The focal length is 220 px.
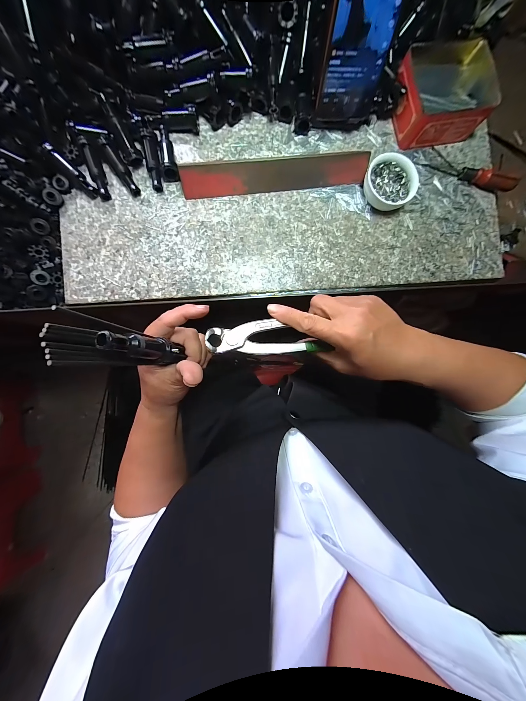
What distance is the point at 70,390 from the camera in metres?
1.17

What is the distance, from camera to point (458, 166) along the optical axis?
35.2 centimetres

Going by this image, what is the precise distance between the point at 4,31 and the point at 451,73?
1.878 ft

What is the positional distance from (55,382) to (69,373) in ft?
0.24

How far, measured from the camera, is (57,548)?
104.5 cm

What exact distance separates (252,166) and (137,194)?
0.16 meters

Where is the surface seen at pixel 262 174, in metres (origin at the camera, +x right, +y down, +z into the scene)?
(-0.001, -0.241, 0.304)

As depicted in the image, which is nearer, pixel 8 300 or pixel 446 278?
pixel 8 300

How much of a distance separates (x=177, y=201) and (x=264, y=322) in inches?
9.00

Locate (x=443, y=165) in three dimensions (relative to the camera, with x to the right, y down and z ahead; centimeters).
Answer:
(28.3, -29.0, 34.9)

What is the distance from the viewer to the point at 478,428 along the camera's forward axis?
0.27 meters

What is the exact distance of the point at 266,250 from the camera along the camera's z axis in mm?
315

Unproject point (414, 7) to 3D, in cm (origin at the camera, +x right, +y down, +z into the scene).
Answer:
(20.1, -45.7, 29.6)

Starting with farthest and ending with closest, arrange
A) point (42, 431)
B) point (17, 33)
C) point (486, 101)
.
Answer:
point (42, 431) → point (486, 101) → point (17, 33)

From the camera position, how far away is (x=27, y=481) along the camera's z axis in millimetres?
1002

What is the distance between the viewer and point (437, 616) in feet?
0.36

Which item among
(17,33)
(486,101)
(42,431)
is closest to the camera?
(17,33)

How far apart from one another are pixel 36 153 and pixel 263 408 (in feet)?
1.40

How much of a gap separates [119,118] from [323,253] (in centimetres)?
30.9

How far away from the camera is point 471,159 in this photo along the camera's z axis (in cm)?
35.5

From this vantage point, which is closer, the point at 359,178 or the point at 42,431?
the point at 359,178

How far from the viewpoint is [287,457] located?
0.23 metres
